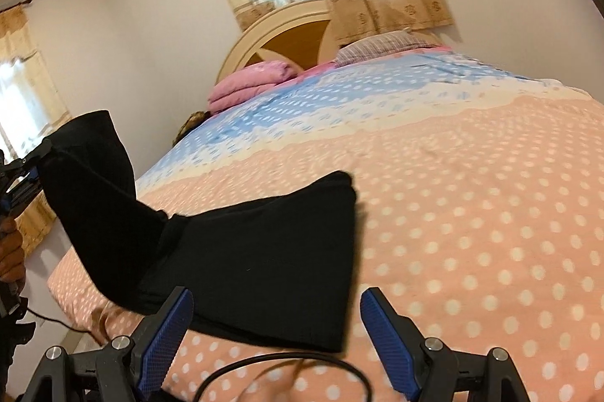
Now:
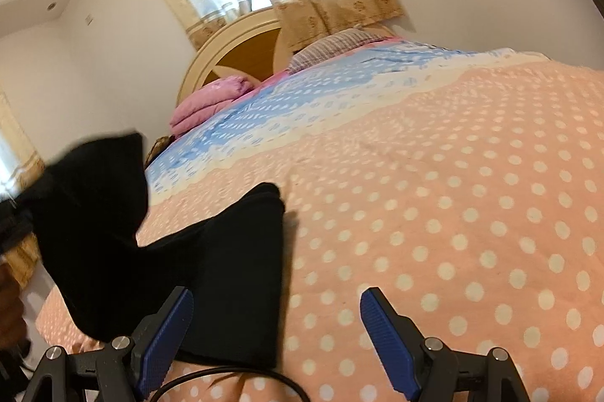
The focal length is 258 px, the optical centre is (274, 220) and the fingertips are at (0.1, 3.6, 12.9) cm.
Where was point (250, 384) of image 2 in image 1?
[309, 369]
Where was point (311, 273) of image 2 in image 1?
[381, 264]
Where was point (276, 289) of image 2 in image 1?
[347, 276]
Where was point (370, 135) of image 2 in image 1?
[429, 142]
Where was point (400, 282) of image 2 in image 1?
[466, 282]
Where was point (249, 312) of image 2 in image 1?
[317, 296]
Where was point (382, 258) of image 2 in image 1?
[451, 258]
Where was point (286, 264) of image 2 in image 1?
[356, 253]
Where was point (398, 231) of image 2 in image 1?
[466, 236]
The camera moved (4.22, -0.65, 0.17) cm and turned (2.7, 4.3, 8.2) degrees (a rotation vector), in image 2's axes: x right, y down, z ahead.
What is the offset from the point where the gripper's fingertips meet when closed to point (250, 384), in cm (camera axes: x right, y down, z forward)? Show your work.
Same point in image 1: (309, 369)
Lens distortion: too large to triangulate
Estimated depth ≈ 14.5 cm
Right of the camera ≈ -1.6 cm
Down from the camera ≈ 10.8 cm
Offset = (right, down, depth) - fingertips = (-1.6, 10.8, 14.5) - (0.1, 3.6, 12.9) = (-1.7, 7.2, 1.6) cm
Would the fingertips close on that exact spot? no
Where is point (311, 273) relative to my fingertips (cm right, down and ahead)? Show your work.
Same point in image 1: (381, 264)
Lens distortion: too large to triangulate
Estimated depth ≈ 17.1 cm
Right of the camera = (x - centre x) · depth / focal length = (311 - 274) · 17.1 / 258 = 2.5 cm
Down from the camera = (y - centre y) · depth / focal length = (273 - 220) · 17.1 / 258 = 3.5 cm
Offset = (right, down, depth) - fingertips = (2.5, 3.5, 17.1) - (0.1, 3.6, 12.9) = (2.4, -0.1, 4.2) cm
Would the fingertips close on that exact spot? no
